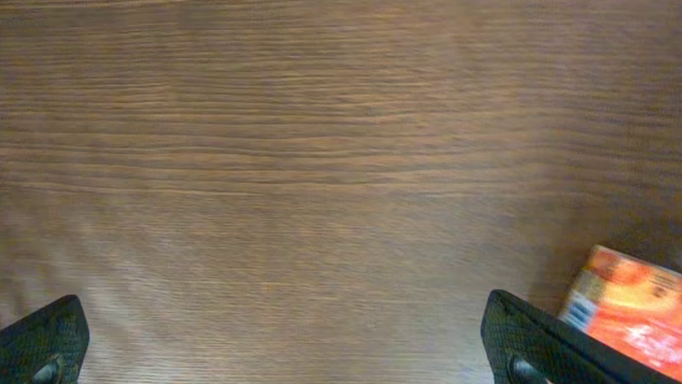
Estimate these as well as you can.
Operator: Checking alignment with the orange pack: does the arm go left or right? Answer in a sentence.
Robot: Pretty sure it's right.
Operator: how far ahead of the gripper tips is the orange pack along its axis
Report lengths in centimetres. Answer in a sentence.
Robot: It's 7.0 centimetres.
